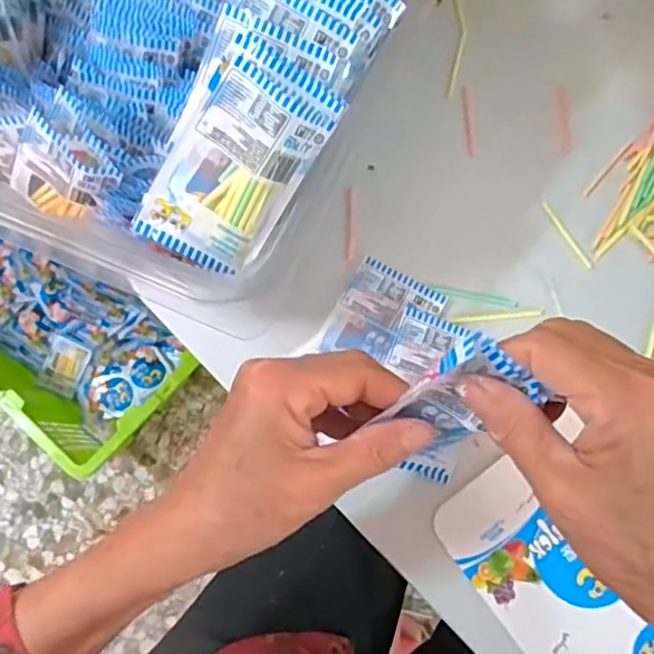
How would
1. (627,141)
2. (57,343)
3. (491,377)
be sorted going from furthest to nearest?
(57,343)
(627,141)
(491,377)

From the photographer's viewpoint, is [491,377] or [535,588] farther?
[535,588]

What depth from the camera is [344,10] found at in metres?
0.336

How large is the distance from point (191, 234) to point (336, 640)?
0.363 metres

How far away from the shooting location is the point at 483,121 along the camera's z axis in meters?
0.495

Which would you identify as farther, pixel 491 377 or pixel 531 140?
pixel 531 140

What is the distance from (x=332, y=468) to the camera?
26.0cm

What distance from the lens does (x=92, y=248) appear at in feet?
1.441

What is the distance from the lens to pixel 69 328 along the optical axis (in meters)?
1.048

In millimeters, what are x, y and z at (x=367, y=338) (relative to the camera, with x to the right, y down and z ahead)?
(28, 8, 439)

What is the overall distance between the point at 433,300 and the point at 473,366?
0.200 metres

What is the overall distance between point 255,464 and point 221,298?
0.727 ft

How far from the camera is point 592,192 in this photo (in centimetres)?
47.8

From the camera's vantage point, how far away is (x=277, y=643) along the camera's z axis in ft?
1.597

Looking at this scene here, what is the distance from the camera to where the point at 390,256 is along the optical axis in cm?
46.2

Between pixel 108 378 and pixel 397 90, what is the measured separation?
73.6 cm

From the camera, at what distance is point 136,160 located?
0.379 m

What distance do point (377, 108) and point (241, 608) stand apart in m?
0.422

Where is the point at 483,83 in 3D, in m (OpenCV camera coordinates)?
(0.125, -0.195, 0.506)

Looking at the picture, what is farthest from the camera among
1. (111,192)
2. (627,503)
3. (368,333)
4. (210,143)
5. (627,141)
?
(627,141)

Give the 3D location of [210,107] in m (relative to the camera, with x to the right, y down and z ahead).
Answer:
(-0.057, -0.107, 0.309)

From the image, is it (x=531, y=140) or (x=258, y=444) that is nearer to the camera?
(x=258, y=444)

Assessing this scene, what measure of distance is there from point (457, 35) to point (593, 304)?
24.8 cm
